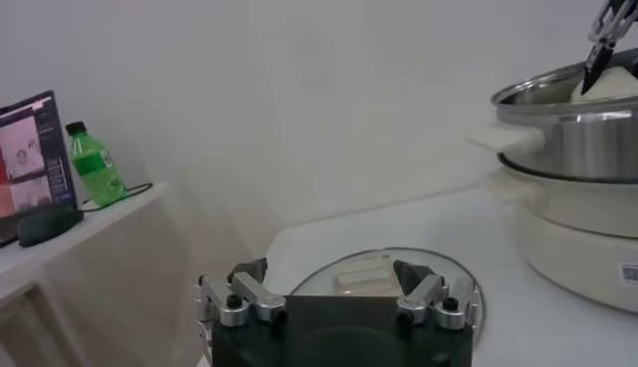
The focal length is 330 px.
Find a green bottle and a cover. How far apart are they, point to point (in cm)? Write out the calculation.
Green bottle: pixel (96, 165), depth ≈ 62.6 cm
Cover: pixel (378, 274), depth ≈ 42.8 cm
Gap in the image plane ≈ 53.1 cm
Depth gap = 62.6 − 42.8 = 19.8 cm
Total distance = √(gap in the image plane² + depth gap²) = √(53.1² + 19.8²) = 56.7 cm
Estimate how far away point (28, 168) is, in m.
0.721
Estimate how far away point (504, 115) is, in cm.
36.7
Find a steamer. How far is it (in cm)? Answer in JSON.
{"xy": [578, 140], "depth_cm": 29.5}
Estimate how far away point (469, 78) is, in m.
0.632
